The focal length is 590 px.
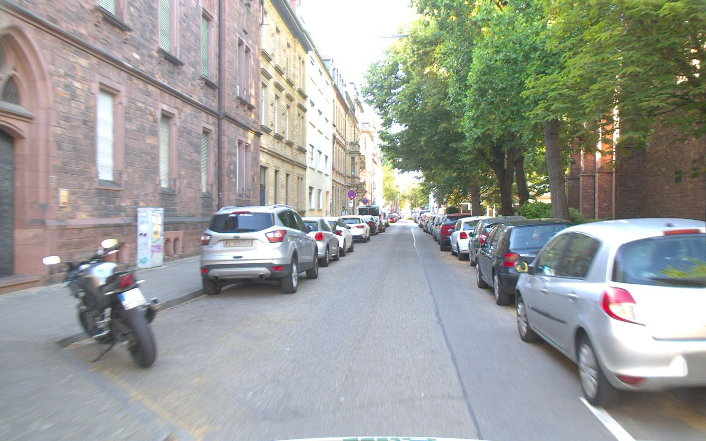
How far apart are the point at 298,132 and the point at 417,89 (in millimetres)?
7373

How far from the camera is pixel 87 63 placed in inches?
483

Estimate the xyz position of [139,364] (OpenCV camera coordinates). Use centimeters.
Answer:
(-222, 142, 601)

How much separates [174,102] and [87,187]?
5.16 metres

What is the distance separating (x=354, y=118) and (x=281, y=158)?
40.5 m

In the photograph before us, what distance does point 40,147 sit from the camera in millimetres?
10960

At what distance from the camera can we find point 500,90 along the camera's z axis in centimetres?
1805

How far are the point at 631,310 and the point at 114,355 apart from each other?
5.21 m

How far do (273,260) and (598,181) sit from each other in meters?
47.3

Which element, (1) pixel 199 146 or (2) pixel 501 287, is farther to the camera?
(1) pixel 199 146

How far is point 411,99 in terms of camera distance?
3286cm

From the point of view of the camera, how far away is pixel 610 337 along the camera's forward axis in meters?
4.75

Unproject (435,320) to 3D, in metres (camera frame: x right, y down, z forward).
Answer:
(1.15, 1.49, 8.95)

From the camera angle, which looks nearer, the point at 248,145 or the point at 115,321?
the point at 115,321

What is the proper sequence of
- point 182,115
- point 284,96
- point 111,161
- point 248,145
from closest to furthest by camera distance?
point 111,161
point 182,115
point 248,145
point 284,96

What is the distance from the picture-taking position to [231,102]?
21.5m

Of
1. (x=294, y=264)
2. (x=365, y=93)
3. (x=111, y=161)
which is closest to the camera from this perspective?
(x=294, y=264)

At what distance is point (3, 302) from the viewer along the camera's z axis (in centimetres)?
947

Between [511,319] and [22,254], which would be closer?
[511,319]

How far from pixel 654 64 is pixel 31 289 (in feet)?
40.1

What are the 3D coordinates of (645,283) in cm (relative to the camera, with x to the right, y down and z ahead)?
(230, 51, 475)

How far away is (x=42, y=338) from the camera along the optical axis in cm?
741

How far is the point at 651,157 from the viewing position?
32.1 m
